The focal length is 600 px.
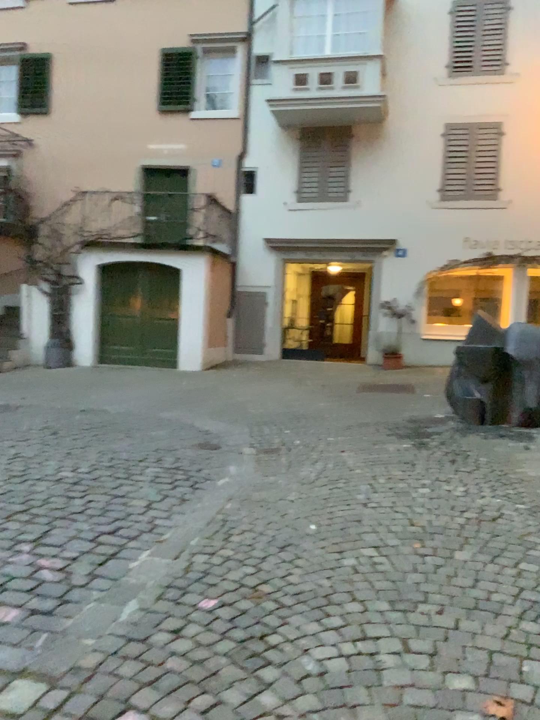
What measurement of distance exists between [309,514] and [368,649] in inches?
61.4

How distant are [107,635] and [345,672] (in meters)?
0.95

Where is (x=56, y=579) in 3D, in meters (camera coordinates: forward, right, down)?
(2.85, -1.01, 1.08)

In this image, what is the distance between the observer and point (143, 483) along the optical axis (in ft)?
14.4

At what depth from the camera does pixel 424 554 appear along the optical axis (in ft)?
10.5

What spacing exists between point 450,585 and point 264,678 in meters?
1.14

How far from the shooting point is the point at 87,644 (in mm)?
2320

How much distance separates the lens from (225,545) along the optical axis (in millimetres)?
3311

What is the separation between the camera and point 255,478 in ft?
15.3

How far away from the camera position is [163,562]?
3070mm

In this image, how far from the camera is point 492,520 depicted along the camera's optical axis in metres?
3.72

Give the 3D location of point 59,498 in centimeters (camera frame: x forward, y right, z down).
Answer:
(398, -139, 96)

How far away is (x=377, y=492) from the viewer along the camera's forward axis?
4281 millimetres

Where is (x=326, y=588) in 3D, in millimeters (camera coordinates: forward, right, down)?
(2812, 268, 1103)

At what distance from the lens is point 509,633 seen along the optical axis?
242 centimetres
